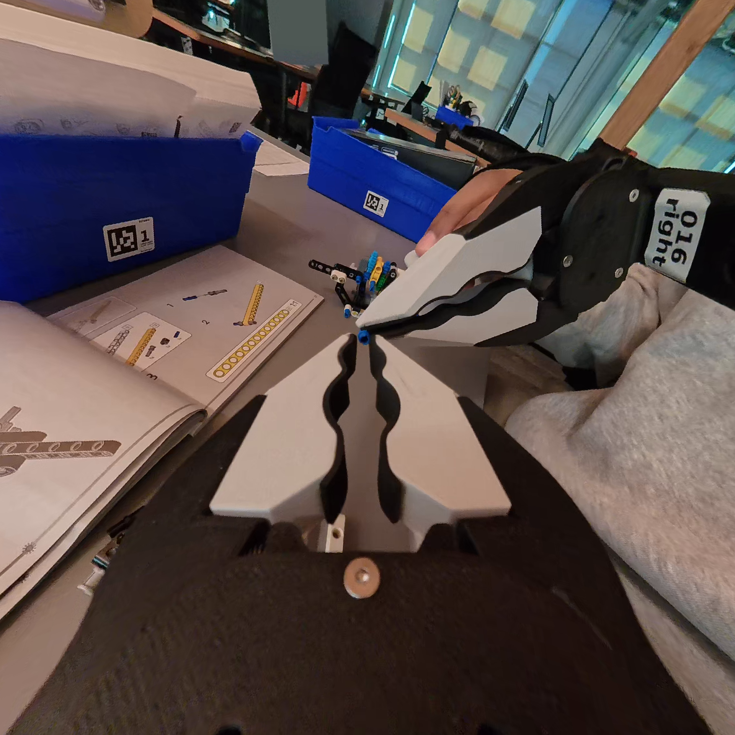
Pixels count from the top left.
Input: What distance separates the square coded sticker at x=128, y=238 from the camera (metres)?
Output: 0.240 m
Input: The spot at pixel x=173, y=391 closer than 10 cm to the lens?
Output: No
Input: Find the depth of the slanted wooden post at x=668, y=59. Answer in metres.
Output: 1.841 m
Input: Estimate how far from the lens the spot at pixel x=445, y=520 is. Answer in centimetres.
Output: 6.4 cm
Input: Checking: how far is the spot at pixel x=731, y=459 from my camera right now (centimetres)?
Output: 16.4 cm
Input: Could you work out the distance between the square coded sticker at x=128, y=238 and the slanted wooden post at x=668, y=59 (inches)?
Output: 121.4 in
